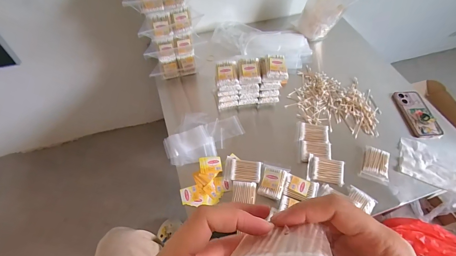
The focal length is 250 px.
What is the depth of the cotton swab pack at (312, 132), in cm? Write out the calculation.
Edge pixels: (297, 131), (328, 133)
Real size ≈ 8.5 cm
Apparent size = √((328 − 297)² + (133 − 131)²) = 31 px
Distance = focal length × real size / apparent size = 250 × 8.5 / 31 = 68.5 cm
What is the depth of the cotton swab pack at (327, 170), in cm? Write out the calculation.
Edge pixels: (307, 166), (343, 174)
Real size ≈ 9.3 cm
Apparent size = √((343 − 307)² + (174 − 166)²) = 37 px
Distance = focal length × real size / apparent size = 250 × 9.3 / 37 = 62.8 cm
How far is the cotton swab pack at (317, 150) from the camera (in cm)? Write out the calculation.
Edge pixels: (299, 151), (331, 151)
Real size ≈ 8.1 cm
Apparent size = 331 − 299 = 32 px
Distance = focal length × real size / apparent size = 250 × 8.1 / 32 = 63.3 cm
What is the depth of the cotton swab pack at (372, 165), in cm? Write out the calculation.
Edge pixels: (381, 149), (373, 180)
Real size ≈ 8.2 cm
Apparent size = √((381 − 373)² + (180 − 149)²) = 32 px
Distance = focal length × real size / apparent size = 250 × 8.2 / 32 = 64.1 cm
